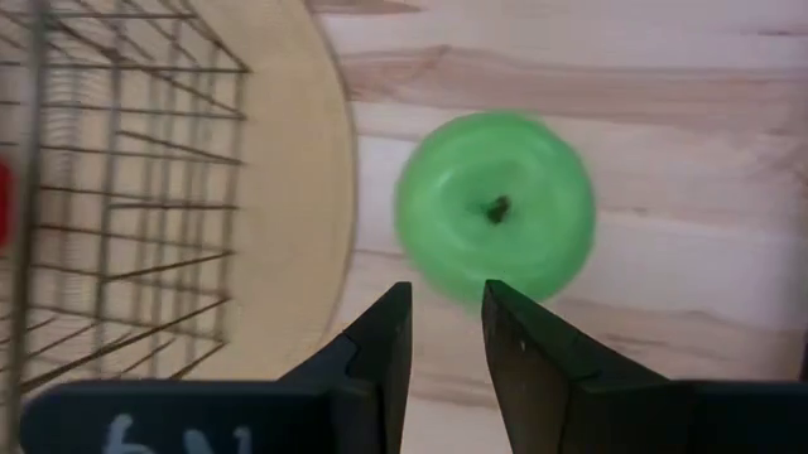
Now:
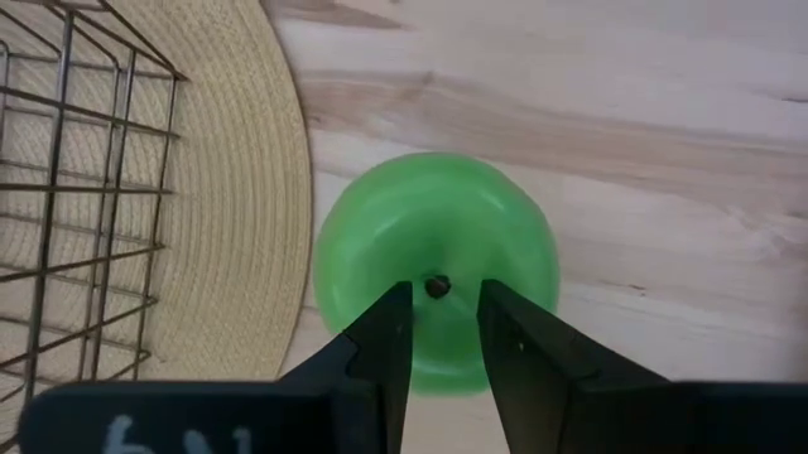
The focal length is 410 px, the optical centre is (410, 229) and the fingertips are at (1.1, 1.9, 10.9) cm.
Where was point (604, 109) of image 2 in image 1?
[601, 59]
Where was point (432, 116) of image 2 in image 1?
[452, 81]
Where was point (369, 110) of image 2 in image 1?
[398, 81]
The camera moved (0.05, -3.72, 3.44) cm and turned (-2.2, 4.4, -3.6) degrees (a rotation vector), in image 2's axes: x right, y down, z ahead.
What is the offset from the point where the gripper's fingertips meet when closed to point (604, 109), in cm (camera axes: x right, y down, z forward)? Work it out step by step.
Same point in image 1: (601, 59)
Lens distortion: small
With the camera's turn undone = (601, 59) rotated by (2.2, -4.4, 3.6) degrees = (577, 57)
Disparity in y = 57 - 109 = -52 px
Pixels from centre = 57 - 229 = -172 px
Depth = (focal length * move down - pixels from centre * move ahead) / disparity = (410 * (-3.72) - (-172) * 3.44) / (-52) = (-1525.2 - (-591.68)) / (-52) = -933.52 / (-52) = 18.0 cm
Right of the camera ~ 8.6 cm
Down from the camera ~ -5.4 cm
Offset = (right, down, depth) - fingertips = (8.6, -5.4, 18.0) - (1.1, 1.9, 10.9) = (7.5, -7.3, 7.1) cm
Between the fingers? no
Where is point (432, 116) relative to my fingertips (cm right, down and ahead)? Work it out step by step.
Same point in image 1: (452, 81)
Lens distortion: small
With the camera's turn undone = (452, 81) rotated by (2.2, -4.4, 3.6) degrees = (431, 66)
Disparity in y = 66 - 116 = -50 px
Pixels from centre = 66 - 229 = -163 px
Depth = (focal length * move down - pixels from centre * move ahead) / disparity = (410 * (-3.72) - (-163) * 3.44) / (-50) = (-1525.2 - (-560.72)) / (-50) = -964.48 / (-50) = 19.3 cm
Right of the camera = (x - centre x) * depth / focal length = (432 - 410) * 19.3 / 410 = 1.0 cm
Down from the camera = (y - centre y) * depth / focal length = (116 - 229) * 19.3 / 410 = -5.3 cm
Offset = (right, down, depth) - fingertips = (1.0, -5.3, 19.3) - (1.1, 1.9, 10.9) = (-0.1, -7.2, 8.4) cm
Between the fingers? no
